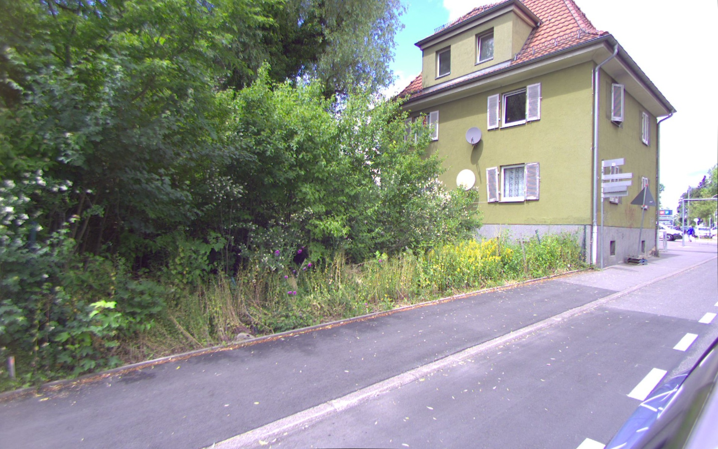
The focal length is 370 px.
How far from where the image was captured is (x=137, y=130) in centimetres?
376

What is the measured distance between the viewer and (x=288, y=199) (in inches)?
292

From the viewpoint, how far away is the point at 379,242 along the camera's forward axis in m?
8.36

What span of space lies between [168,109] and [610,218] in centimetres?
1427

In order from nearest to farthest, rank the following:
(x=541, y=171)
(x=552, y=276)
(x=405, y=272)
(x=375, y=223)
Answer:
(x=405, y=272), (x=375, y=223), (x=552, y=276), (x=541, y=171)

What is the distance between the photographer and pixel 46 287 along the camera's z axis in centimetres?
360

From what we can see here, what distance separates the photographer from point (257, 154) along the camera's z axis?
5898mm

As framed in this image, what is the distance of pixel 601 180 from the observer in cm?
1225

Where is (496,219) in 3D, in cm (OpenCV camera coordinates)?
(549, -3, 1432)

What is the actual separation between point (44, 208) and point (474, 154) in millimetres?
14144

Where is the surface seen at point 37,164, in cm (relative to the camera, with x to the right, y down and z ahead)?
(-296, -50, 347)

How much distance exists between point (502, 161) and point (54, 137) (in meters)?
13.8

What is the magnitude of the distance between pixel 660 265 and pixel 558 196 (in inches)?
184

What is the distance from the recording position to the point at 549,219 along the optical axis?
12870mm

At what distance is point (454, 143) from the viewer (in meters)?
15.9

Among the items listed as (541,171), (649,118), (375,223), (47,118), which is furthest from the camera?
(649,118)

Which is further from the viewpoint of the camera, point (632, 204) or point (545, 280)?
point (632, 204)

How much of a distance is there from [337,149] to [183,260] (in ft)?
10.4

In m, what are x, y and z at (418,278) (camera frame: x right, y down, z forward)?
(1.21, 1.05, 7.04)

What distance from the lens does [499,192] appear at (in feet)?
46.6

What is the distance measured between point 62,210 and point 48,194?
70 centimetres

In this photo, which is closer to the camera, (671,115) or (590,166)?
(590,166)

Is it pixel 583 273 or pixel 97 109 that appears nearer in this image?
pixel 97 109
